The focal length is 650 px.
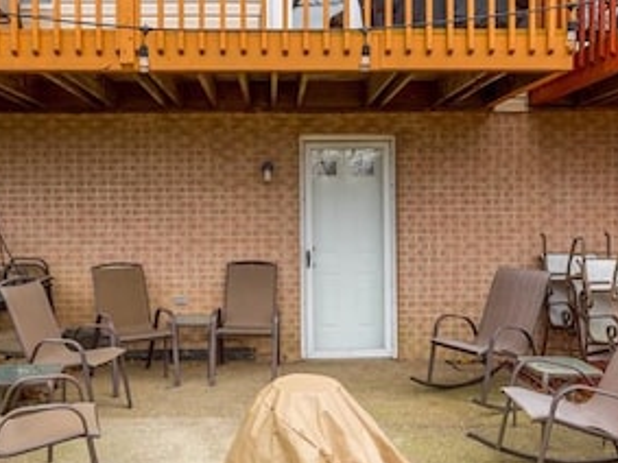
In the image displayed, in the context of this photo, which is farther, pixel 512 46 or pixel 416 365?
pixel 416 365

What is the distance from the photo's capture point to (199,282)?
6.44m

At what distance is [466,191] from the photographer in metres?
6.55

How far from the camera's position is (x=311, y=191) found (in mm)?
6558

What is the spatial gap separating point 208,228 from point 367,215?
161 cm

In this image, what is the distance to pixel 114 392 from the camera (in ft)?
16.9

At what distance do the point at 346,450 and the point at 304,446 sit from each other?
176mm

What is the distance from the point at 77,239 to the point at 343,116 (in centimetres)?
290

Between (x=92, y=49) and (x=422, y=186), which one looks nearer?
(x=92, y=49)

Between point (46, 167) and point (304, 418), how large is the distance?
4.64 meters

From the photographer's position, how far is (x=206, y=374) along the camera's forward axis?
587 centimetres

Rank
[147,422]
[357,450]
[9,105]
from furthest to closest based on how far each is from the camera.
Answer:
[9,105] → [147,422] → [357,450]

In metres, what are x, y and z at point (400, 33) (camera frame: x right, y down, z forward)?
(0.64, -1.40, 4.62)

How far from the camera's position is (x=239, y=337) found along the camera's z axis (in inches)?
252

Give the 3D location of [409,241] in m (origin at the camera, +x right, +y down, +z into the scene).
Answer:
(1.00, 0.10, 6.53)

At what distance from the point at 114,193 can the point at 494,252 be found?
12.6ft

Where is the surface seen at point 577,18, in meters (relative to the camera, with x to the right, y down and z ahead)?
(2.17, -1.73, 5.35)

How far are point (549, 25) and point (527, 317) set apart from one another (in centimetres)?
229

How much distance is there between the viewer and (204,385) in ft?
18.0

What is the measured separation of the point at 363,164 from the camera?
6634 mm

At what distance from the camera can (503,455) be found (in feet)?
13.1

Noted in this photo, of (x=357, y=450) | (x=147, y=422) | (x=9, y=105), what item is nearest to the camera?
(x=357, y=450)

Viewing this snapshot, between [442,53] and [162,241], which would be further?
[162,241]
